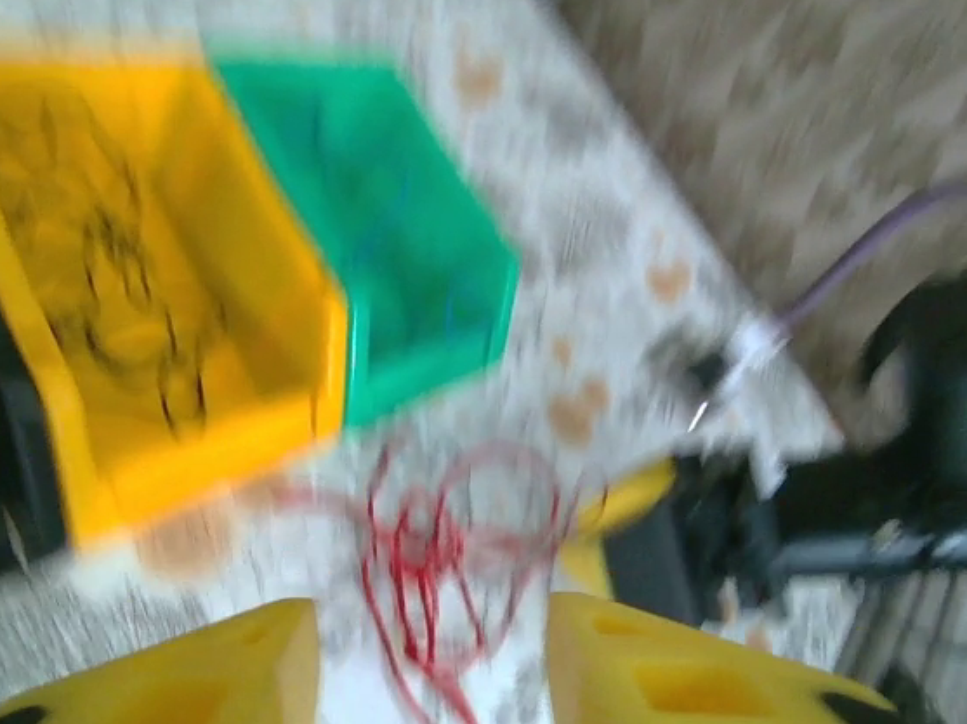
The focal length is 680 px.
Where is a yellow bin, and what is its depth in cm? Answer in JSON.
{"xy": [171, 302], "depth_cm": 32.3}
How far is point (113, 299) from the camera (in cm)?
30.9
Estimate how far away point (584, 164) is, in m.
0.616
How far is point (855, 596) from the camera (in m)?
0.545
